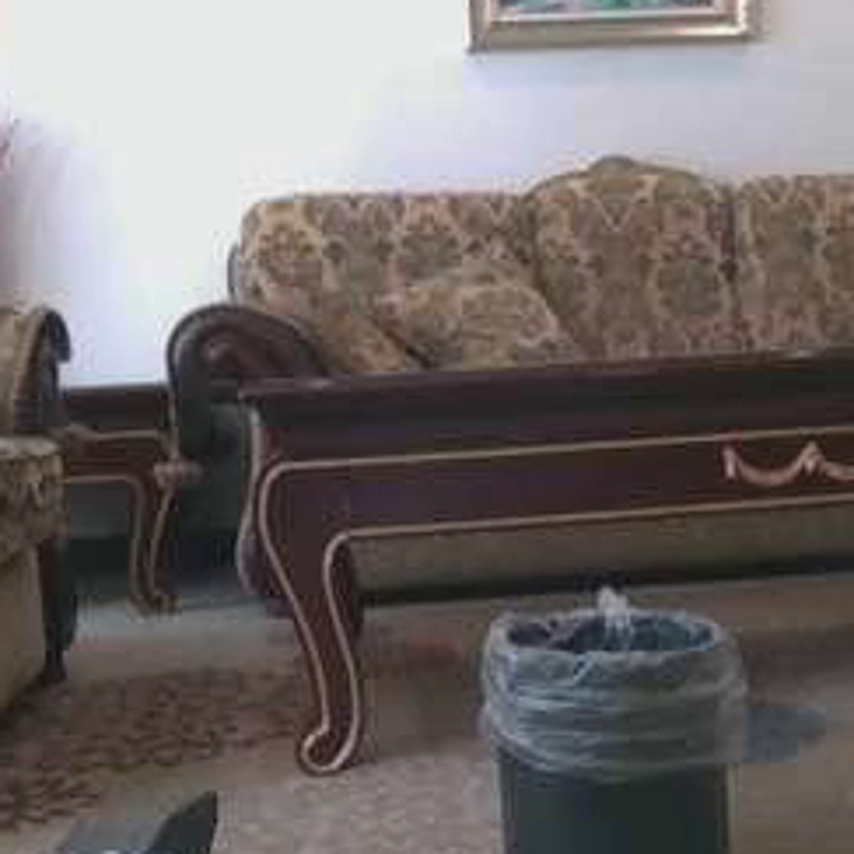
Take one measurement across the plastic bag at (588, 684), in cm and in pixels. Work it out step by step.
Physical size ≈ 23.3 cm
Edge pixels: (484, 684), (743, 684)
Apparent size = 743 − 484 = 259 px
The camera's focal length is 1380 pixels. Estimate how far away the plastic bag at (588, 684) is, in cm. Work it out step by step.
Distance from the camera = focal length × physical size / apparent size = 1380 × 23.3 / 259 = 124.1 cm
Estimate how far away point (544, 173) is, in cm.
379.0
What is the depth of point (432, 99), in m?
3.74
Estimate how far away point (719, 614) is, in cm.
257.2
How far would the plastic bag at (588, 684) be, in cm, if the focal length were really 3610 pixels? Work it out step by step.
Distance from the camera = focal length × physical size / apparent size = 3610 × 23.3 / 259 = 324.8 cm
